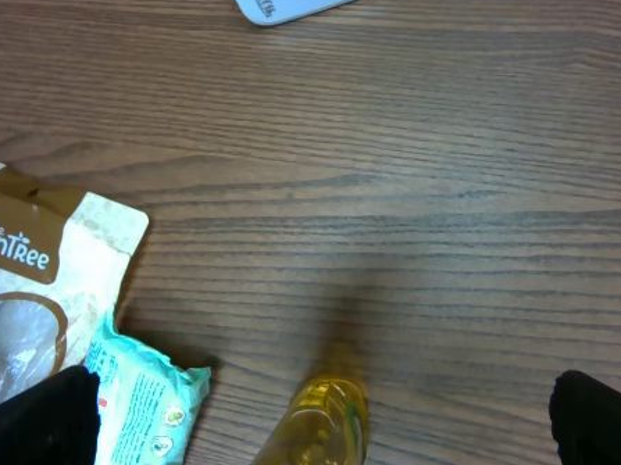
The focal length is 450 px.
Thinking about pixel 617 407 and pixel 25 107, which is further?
pixel 25 107

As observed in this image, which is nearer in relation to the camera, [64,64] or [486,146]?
[486,146]

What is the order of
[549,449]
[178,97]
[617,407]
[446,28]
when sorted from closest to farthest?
1. [617,407]
2. [549,449]
3. [446,28]
4. [178,97]

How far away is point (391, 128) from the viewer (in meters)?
0.269

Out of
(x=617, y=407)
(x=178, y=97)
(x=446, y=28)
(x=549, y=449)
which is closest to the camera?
(x=617, y=407)

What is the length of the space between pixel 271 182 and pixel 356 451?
6.19 inches

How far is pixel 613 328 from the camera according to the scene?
0.783ft

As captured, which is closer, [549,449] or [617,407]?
[617,407]

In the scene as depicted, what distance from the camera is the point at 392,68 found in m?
0.272

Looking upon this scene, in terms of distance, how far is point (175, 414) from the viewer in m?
0.244

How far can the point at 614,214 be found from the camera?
0.797ft

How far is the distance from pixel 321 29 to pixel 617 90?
18.0 cm

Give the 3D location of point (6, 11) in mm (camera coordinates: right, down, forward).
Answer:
(-213, -155, 324)

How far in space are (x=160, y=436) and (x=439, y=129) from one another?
9.19 inches

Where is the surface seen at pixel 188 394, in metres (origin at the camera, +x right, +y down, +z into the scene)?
(-0.064, 0.086, 0.244)

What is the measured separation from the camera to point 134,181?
296 millimetres

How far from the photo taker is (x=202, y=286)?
0.282 m

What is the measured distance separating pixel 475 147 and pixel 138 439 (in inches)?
9.92

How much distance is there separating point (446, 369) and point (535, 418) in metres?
0.054

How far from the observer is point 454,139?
262mm

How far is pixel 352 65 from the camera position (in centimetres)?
27.7

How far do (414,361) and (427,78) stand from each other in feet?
0.553

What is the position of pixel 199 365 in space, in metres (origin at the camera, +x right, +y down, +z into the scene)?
(-0.067, 0.081, 0.279)
